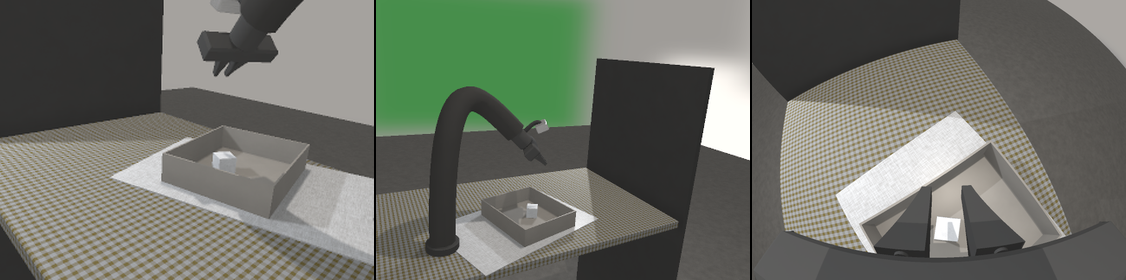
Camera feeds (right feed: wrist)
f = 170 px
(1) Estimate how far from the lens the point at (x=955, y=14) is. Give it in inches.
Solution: 16.3 in
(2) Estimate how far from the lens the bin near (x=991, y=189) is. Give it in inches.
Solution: 11.4 in
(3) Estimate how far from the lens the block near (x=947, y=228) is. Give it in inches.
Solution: 9.1 in
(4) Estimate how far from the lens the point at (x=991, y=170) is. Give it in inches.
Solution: 12.0 in
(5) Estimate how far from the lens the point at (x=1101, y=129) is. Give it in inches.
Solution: 49.5 in
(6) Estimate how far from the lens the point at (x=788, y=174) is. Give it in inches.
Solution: 12.0 in
